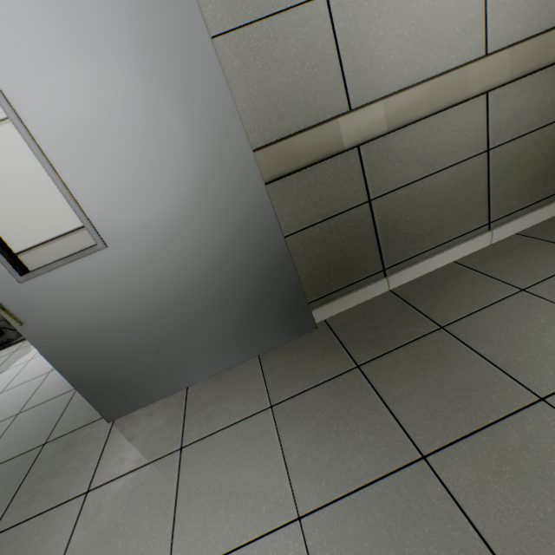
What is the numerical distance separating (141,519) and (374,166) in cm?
206

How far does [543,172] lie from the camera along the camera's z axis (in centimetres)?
186

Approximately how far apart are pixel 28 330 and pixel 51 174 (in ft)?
2.69

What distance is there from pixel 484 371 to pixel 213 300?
53.3 inches

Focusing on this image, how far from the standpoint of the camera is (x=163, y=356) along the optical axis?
167cm

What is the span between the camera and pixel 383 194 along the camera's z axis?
65.9 inches

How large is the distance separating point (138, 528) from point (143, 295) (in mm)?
1017

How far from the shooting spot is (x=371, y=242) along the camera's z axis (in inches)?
70.1

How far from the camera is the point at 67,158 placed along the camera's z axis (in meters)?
1.20

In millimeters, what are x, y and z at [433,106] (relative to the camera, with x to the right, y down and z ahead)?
(835, -919, 1488)

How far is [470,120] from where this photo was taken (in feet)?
5.31

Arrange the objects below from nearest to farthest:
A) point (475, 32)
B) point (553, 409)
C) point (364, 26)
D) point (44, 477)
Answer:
point (553, 409)
point (364, 26)
point (475, 32)
point (44, 477)

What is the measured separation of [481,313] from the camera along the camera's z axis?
1.48 metres

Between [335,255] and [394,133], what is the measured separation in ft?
2.46

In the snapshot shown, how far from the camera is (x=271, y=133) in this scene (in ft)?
4.64

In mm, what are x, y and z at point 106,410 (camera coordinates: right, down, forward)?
(-1061, 825, 1720)

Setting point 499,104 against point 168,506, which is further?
point 499,104

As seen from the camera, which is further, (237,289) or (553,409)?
(237,289)

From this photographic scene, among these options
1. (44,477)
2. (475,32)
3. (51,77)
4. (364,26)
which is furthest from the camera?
(44,477)

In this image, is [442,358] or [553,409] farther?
[442,358]

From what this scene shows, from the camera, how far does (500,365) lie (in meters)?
1.21

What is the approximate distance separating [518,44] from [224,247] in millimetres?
1888

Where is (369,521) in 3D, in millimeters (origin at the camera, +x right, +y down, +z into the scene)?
(304, 804, 914)
